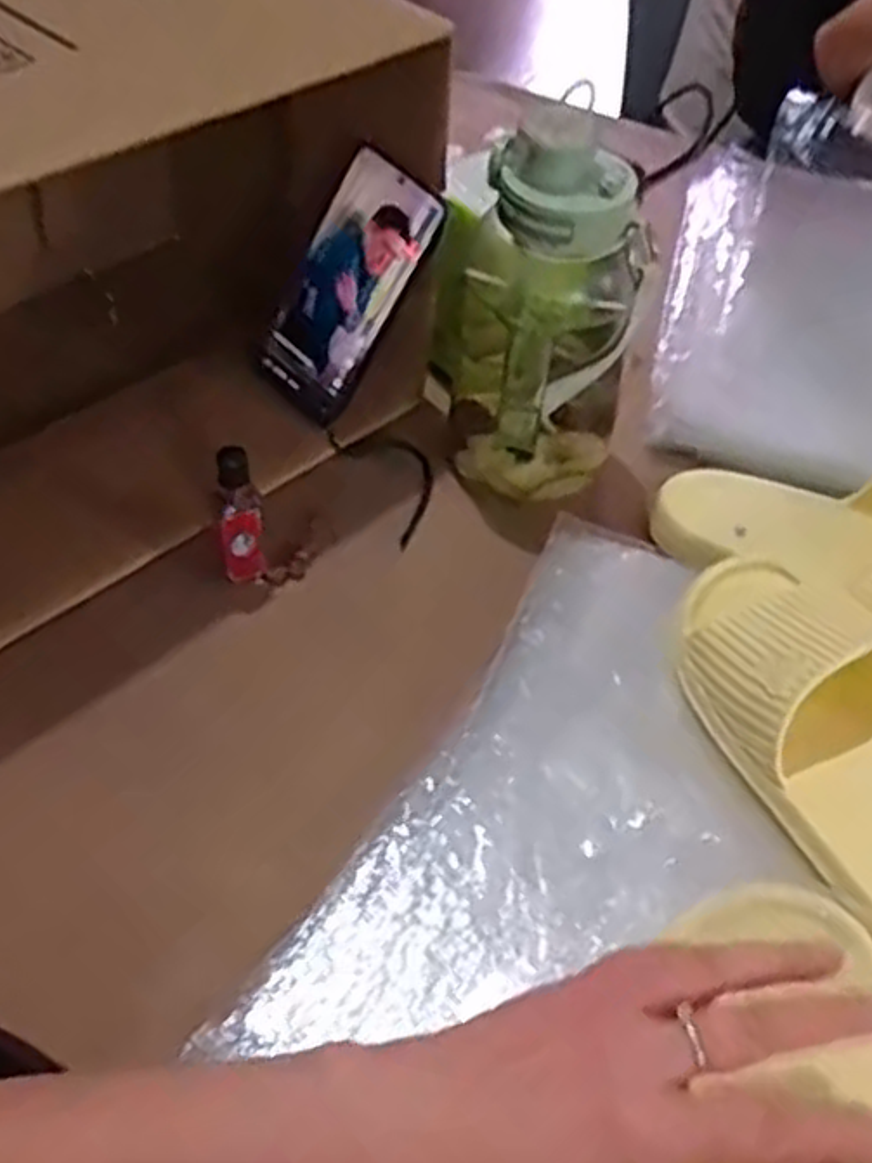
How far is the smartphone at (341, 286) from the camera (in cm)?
68.7
